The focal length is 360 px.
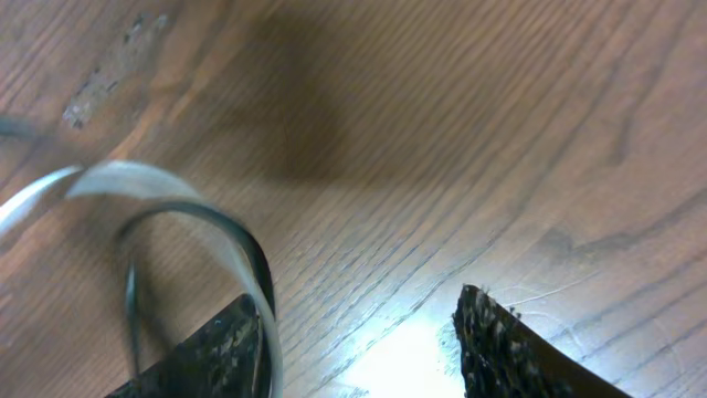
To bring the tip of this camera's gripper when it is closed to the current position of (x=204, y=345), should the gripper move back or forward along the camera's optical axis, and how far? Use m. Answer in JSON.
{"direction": "back", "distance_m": 0.024}

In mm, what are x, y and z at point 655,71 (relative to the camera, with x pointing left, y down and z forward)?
(-151, -62, 175)

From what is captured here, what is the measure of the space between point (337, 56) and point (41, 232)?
19.9 cm

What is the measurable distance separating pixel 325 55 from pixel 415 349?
0.534 feet

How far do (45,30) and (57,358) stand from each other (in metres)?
0.190

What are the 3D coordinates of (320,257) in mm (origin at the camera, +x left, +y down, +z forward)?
(16, 32, 192)

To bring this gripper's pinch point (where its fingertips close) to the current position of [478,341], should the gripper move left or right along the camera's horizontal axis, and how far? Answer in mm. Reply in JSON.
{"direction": "right", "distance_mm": 27}

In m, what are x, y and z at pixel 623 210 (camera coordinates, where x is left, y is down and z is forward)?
(-0.137, 0.007, 0.178)

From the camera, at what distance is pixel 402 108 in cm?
18.7

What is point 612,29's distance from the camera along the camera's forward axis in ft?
0.581

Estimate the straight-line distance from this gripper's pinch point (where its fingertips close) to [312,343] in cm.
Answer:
11.0

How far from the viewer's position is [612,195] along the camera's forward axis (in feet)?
0.584

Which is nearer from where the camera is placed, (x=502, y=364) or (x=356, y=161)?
(x=502, y=364)

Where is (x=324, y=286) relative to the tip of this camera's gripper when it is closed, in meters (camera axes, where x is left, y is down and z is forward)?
(0.014, 0.013, 0.097)

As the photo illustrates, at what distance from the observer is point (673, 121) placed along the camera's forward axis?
0.175 meters

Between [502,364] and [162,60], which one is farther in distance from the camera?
[162,60]

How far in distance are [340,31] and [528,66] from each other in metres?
0.098

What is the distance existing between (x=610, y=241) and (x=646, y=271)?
23 mm

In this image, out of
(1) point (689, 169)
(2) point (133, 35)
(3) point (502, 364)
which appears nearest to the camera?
(3) point (502, 364)

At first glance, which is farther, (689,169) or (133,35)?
(133,35)

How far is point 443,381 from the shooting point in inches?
7.36

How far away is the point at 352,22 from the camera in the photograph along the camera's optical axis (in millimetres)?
189

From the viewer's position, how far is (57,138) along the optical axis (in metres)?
0.205

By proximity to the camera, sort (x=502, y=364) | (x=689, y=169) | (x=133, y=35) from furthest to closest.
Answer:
1. (x=133, y=35)
2. (x=689, y=169)
3. (x=502, y=364)

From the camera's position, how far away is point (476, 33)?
183 millimetres

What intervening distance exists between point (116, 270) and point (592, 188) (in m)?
0.261

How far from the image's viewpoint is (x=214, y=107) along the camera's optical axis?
0.197 meters
